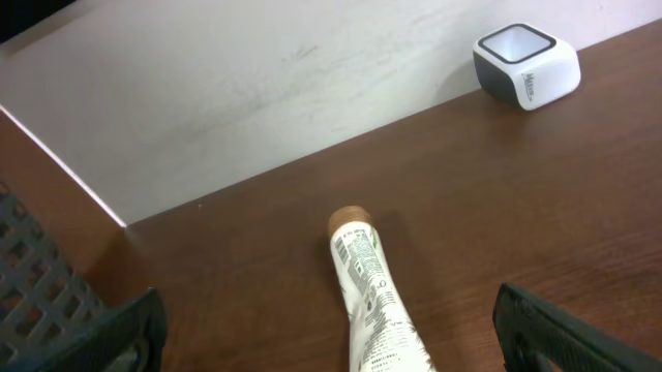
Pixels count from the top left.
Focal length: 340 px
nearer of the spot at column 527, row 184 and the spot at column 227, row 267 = The spot at column 527, row 184
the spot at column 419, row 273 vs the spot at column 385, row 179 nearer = The spot at column 419, row 273
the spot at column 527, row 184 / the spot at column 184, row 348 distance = 39.4 centimetres
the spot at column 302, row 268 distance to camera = 38.0 centimetres
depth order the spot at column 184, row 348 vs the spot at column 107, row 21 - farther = The spot at column 107, row 21
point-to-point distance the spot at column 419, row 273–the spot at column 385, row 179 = 18.0 centimetres
